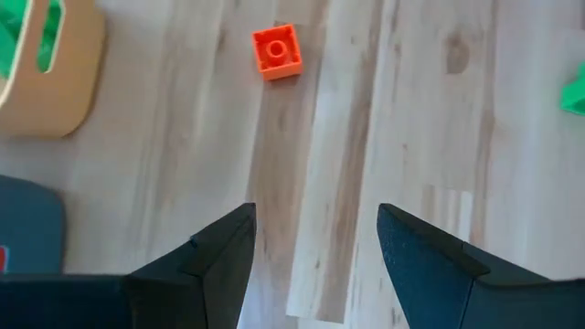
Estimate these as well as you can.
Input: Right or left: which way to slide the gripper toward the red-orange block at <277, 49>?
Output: left
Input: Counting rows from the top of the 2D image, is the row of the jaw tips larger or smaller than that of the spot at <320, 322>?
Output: smaller
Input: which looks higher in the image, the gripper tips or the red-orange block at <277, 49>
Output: the red-orange block at <277, 49>
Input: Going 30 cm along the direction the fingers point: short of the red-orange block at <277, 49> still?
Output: no
